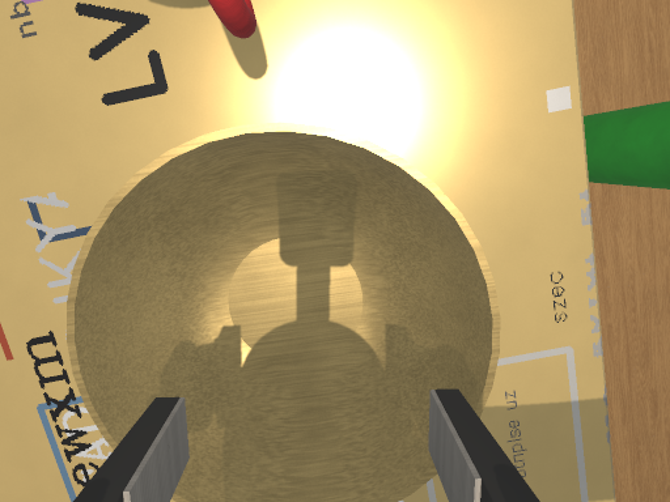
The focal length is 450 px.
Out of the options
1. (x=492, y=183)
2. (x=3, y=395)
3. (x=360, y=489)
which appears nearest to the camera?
(x=360, y=489)

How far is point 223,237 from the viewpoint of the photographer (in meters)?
0.211

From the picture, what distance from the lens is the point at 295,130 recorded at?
0.154 m

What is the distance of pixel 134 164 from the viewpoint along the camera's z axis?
21.2cm

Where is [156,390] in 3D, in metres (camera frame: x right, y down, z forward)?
(-0.081, 0.063, 0.202)

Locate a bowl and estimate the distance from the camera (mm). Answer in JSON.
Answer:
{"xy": [284, 313], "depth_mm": 223}

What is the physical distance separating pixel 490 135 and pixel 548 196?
4.2 centimetres

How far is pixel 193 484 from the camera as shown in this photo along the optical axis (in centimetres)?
19.0

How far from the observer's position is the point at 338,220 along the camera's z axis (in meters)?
0.210

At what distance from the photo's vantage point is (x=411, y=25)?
0.200m

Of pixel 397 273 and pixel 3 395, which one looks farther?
pixel 3 395

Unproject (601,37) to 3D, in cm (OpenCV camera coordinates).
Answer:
(64.5, -51.8, 108.0)

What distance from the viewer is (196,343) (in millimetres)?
218

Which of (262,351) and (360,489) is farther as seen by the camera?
(262,351)

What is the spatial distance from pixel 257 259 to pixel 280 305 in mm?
26

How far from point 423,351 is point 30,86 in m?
0.218

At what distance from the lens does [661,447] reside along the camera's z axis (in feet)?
4.281

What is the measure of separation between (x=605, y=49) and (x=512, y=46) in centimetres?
112.8
